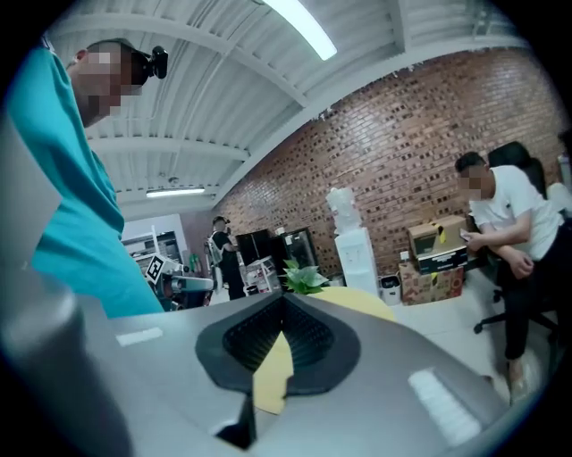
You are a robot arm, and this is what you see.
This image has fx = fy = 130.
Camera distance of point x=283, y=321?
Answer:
About 3.7 in
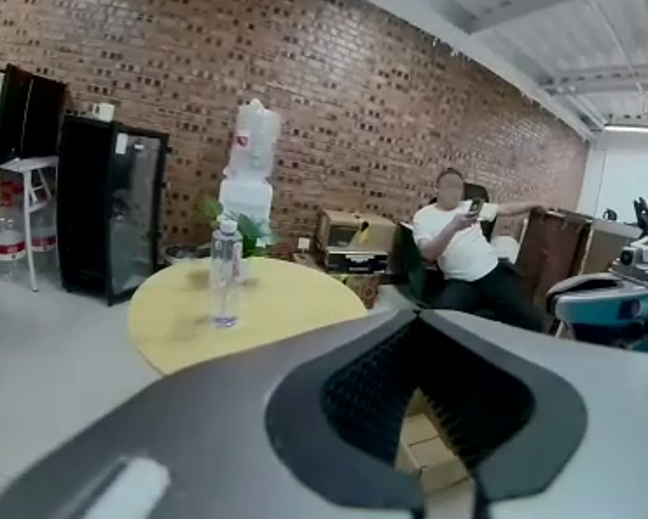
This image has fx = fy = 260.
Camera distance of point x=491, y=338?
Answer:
About 3.1 in
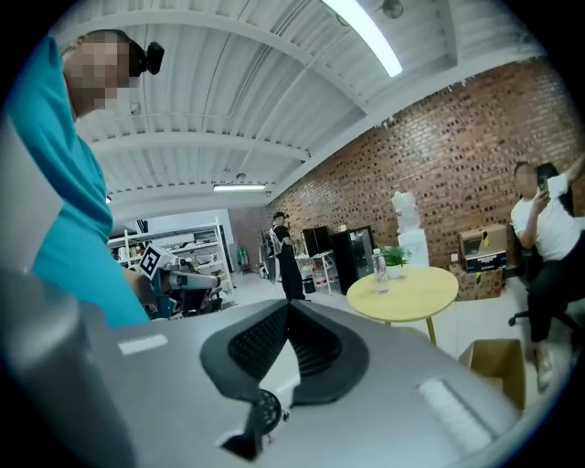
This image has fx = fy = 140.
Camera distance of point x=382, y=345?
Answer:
About 1.7 in
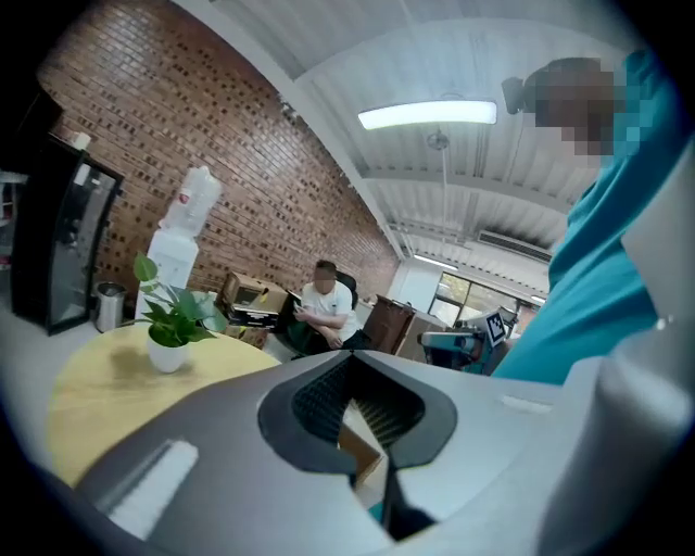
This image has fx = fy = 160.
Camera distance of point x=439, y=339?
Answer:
About 10.8 in
